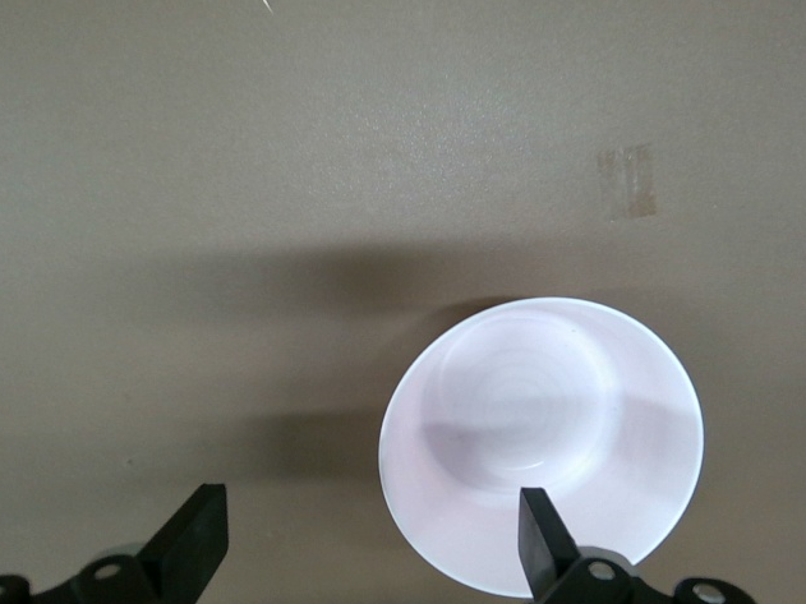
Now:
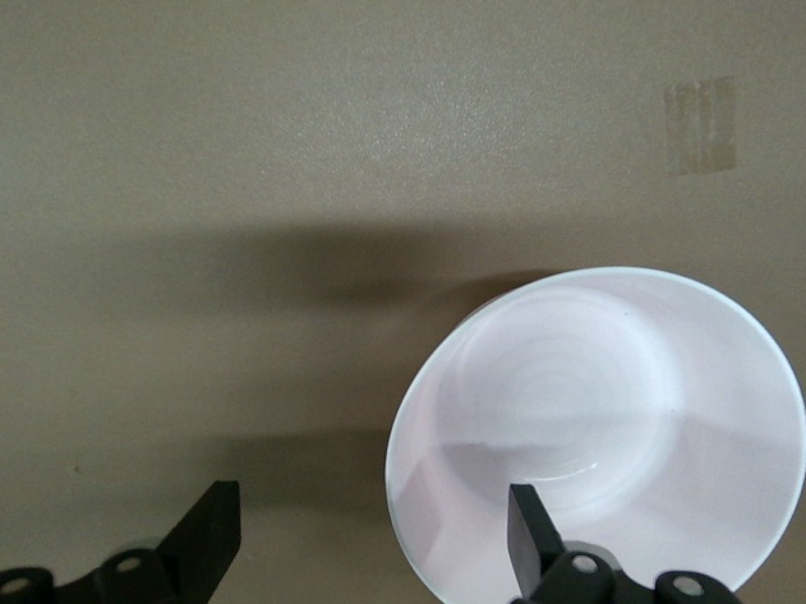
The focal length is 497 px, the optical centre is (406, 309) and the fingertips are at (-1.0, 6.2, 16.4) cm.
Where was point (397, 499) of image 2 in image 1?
[388, 476]
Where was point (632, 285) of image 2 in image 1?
[578, 311]
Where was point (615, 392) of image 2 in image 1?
[566, 394]
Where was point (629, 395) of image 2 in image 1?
[578, 396]
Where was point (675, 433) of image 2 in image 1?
[616, 427]
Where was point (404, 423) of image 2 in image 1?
[393, 416]
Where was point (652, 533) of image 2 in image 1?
[598, 508]
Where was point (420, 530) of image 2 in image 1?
[408, 504]
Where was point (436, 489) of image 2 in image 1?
[421, 472]
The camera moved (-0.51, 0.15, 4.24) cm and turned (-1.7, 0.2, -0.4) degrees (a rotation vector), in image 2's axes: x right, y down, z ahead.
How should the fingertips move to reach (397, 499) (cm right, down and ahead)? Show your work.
In image 1: (388, 476)
Lens distortion: small
Corrected for the turn = (388, 476) rotated by (1.7, -0.2, 0.4) degrees = (385, 460)
Disparity in y = 460 - 499 = -39 px
Pixels from centre = 460 - 309 = 151 px
Depth = (focal length * move down - pixels from centre * move ahead) / disparity = (497 * 0.15 - 151 * 4.24) / (-39) = (74.55 - 640.24) / (-39) = -565.69 / (-39) = 14.5 cm
Right of the camera = (x - centre x) * depth / focal length = (397 - 406) * 14.5 / 497 = -0.3 cm
Down from the camera = (y - centre y) * depth / focal length = (499 - 309) * 14.5 / 497 = 5.5 cm
From the fingertips = (right, down, depth) - fingertips = (-0.3, 5.5, 14.5) - (-1.0, 6.2, 16.4) = (0.7, -0.7, -1.9) cm
Would the fingertips close on that exact spot? yes
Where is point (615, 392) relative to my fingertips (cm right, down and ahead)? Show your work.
In image 1: (566, 394)
Lens distortion: small
Corrected for the turn = (566, 394) rotated by (1.7, -0.2, 0.4) degrees = (563, 380)
Disparity in x = 563 - 615 = -52 px
Pixels from centre = 563 - 406 = 157 px
Depth = (focal length * move right - pixels from centre * move ahead) / disparity = (497 * (-0.51) - 157 * 4.24) / (-52) = (-253.47 - 665.68) / (-52) = -919.15 / (-52) = 17.7 cm
Right of the camera = (x - centre x) * depth / focal length = (615 - 406) * 17.7 / 497 = 7.4 cm
Down from the camera = (y - centre y) * depth / focal length = (392 - 309) * 17.7 / 497 = 3.0 cm
From the fingertips = (right, down, depth) - fingertips = (7.4, 3.0, 17.7) - (-1.0, 6.2, 16.4) = (8.4, -3.2, 1.3) cm
Would the fingertips close on that exact spot? no
